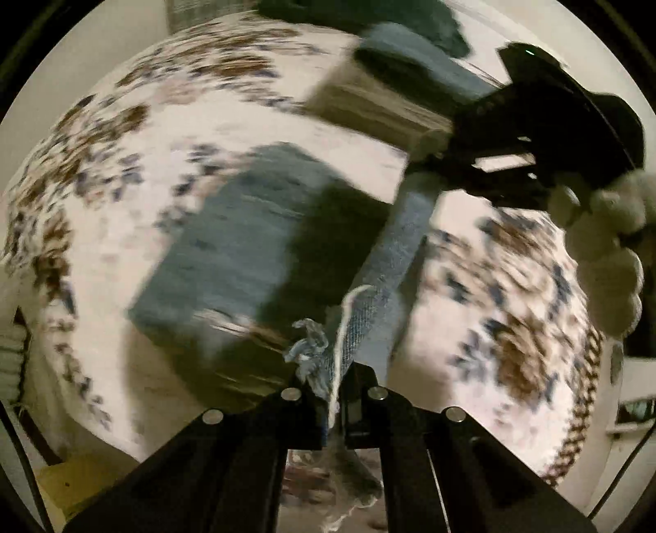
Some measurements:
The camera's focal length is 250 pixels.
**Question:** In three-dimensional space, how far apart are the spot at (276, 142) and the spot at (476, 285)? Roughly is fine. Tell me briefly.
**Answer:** 368 millimeters

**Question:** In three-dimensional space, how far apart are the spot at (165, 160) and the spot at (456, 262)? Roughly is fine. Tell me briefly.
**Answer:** 477 millimeters

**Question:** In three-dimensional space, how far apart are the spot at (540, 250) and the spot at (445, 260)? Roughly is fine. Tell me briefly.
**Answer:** 273 millimeters

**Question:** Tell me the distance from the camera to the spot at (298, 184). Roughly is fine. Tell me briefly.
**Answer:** It's 321 millimeters away.

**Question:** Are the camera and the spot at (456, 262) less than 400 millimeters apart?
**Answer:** yes

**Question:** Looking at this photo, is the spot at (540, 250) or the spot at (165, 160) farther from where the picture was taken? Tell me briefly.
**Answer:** The spot at (540, 250), I'd say.

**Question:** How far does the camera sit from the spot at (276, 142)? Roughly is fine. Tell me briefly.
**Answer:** I'd say 344 millimeters.

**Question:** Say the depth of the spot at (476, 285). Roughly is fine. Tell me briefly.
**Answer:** Depth: 315 millimeters.

